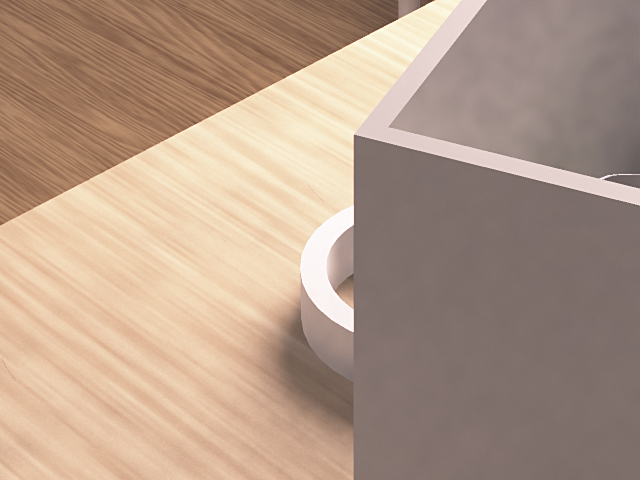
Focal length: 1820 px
[request] the depth at pixel (592,125)? Tell me briefly.
[reply] 0.598 metres, roughly.
[request] Estimate the camera's range to pixel (531,86). Tell me briefly.
[reply] Around 0.515 metres.
[request] Checking: how far is pixel (392,423) from my camera right now? Tell me briefly.
[reply] About 0.455 metres.
[request] Tell me the distance from the viewpoint to pixel (489,181). Tell me briefly.
[reply] Around 0.399 metres.
